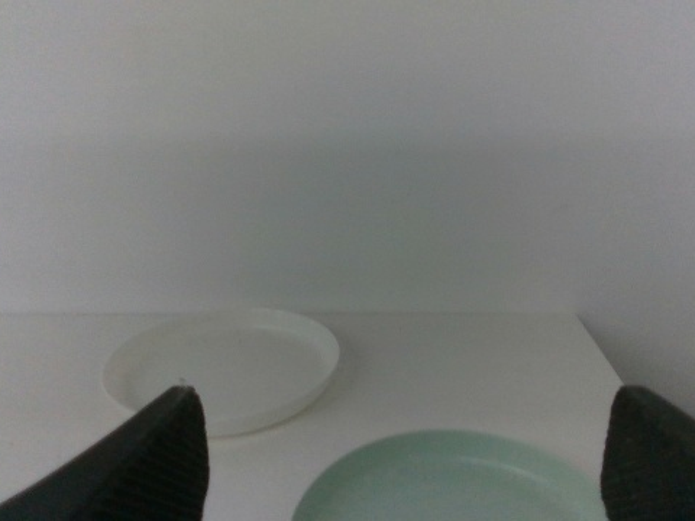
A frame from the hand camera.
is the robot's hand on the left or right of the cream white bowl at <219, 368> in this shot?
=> Right.
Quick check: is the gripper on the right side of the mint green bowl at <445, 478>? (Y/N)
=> N.
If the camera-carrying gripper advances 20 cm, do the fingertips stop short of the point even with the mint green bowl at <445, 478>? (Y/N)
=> Y.
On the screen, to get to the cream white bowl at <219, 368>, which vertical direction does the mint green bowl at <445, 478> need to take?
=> Up.
